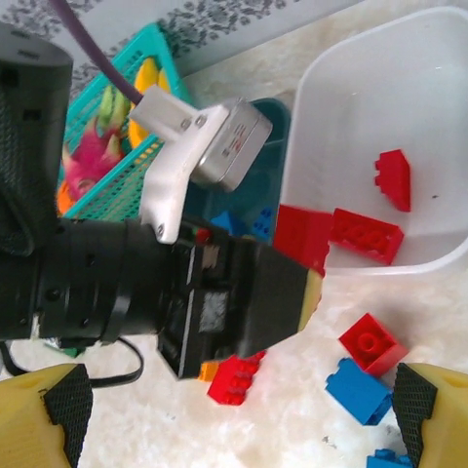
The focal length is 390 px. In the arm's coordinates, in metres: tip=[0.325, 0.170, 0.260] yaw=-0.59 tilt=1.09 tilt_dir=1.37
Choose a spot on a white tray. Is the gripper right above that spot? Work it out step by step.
White tray: at (402, 85)
Where the gripper would land: (448, 425)
Offset right in the image ≈ 0.038 m (as if seen from straight overhead; perspective puts the point's pixel left of the landing spot)
Offset up in the image ≈ 0.312 m
Image right, in the arm's axes = (cos(yaw), sin(yaw)) = (cos(-0.59), sin(-0.59)) = (0.831, -0.556)
Image up, in the arm's axes = (-sin(yaw), cos(yaw)) = (0.556, 0.831)
Move = offset right × image right + offset up × image up = 0.038 × (0.831, -0.556) + 0.312 × (0.556, 0.831) = (0.205, 0.238) m
Target = tip + move = (0.325, 0.170) + (0.205, 0.238) = (0.530, 0.408) m
Length of the move = √(0.205² + 0.238²) = 0.314 m
Lined up (within 0.02 m)? 0.314 ≥ 0.02, so no
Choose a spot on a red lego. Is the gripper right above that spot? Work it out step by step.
Red lego: at (375, 351)
Where the gripper would land: (448, 425)
Offset right in the image ≈ -0.031 m
Offset up in the image ≈ 0.050 m
Image right, in the arm's axes = (cos(yaw), sin(yaw)) = (cos(-0.59), sin(-0.59)) = (0.831, -0.556)
Image up, in the arm's axes = (-sin(yaw), cos(yaw)) = (0.556, 0.831)
Move = offset right × image right + offset up × image up = -0.031 × (0.831, -0.556) + 0.050 × (0.556, 0.831) = (0.002, 0.059) m
Target = tip + move = (0.325, 0.170) + (0.002, 0.059) = (0.327, 0.229) m
Length of the move = √(0.002² + 0.059²) = 0.059 m
Lined up (within 0.02 m)? 0.059 ≥ 0.02, so no
